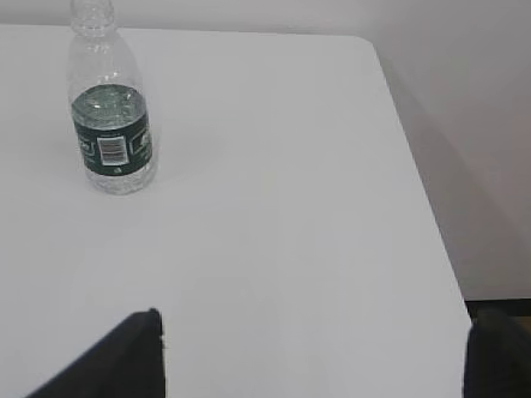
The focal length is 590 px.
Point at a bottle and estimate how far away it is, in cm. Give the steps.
Position in the image: (108, 109)
Endpoints: (70, 102), (142, 88)
Apparent size = sqrt((142 - 70)^2 + (102 - 88)^2) = 73 px
Physical size ≈ 5.5 cm
Depth = focal length * physical size / apparent size = 590 * 5.5 / 73 = 44.5 cm
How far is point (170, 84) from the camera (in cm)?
65.1
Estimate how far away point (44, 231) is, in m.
0.495
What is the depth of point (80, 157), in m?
0.559
